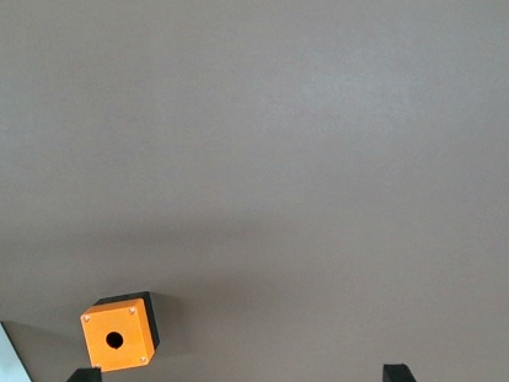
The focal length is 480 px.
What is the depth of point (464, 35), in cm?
60.4
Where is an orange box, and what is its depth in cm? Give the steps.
Pixel: (119, 327)
Edges: (85, 338), (155, 326)
Apparent span = √((155 − 85)² + (338 − 326)²) = 71 px
Actual span ≈ 8.7 cm
Depth = focal length × actual span ÷ apparent span = 480 × 8.7 ÷ 71 = 58.8 cm
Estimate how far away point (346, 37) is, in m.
0.606
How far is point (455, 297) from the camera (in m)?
0.649
